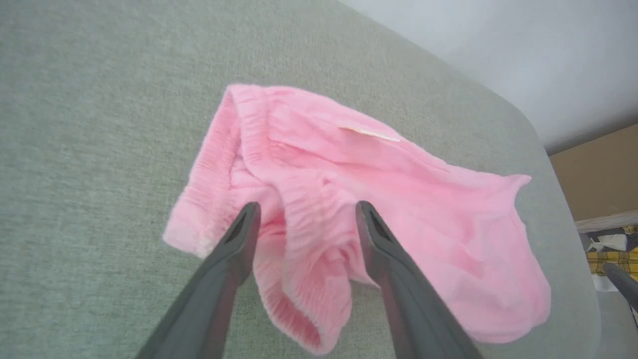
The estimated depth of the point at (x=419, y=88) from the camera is 0.30 metres.
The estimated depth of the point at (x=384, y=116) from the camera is 0.24 metres.
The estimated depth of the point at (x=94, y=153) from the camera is 0.12 metres.
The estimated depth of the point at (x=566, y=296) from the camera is 0.31 metres.
